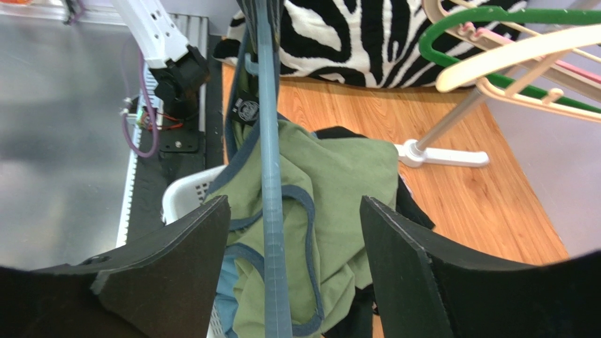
Roughly how far is point [326, 50] from point [372, 184] in the actual scene? [millimetres] Digits only.
=> 391
Does point [326, 192] appear deeper in the image than point [215, 88]? Write 1 for yes and 0 for no.
=> 0
Point [111, 43] is how far from point [215, 88]? [millimetres] Digits only.
=> 257
What is the distance between the camera and point [111, 43]? [millimetres] Digits only.
=> 672
